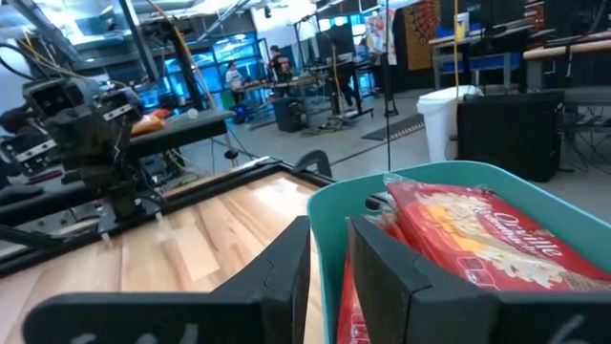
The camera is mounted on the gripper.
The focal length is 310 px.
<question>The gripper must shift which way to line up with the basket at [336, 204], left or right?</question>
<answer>Right.</answer>
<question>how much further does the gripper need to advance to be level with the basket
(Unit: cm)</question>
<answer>20.8 cm.</answer>
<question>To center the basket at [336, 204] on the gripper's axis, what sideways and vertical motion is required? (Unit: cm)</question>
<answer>2.5 cm to the right, 9.4 cm down.</answer>
